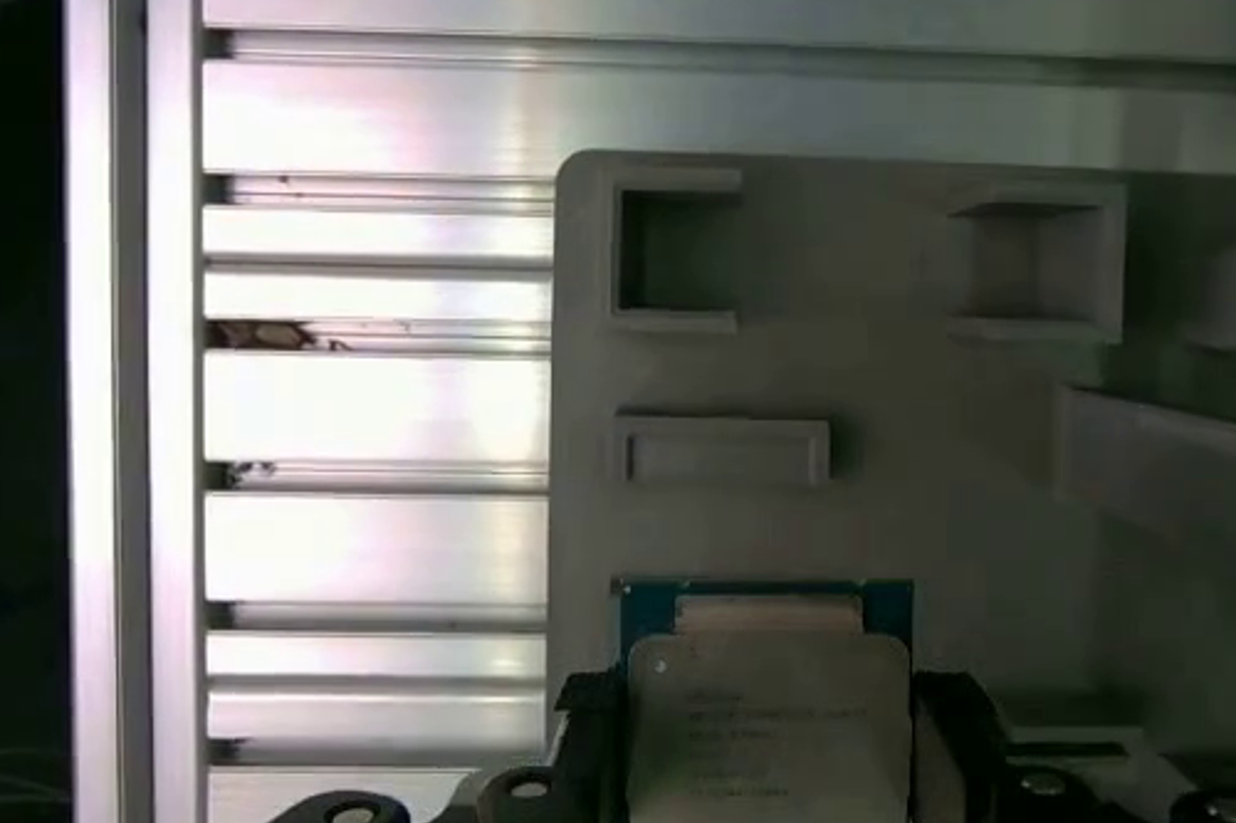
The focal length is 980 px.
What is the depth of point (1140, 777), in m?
0.28
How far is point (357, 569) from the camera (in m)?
0.27
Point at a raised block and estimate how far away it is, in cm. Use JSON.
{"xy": [723, 451], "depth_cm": 25.9}
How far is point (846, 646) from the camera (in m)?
0.14
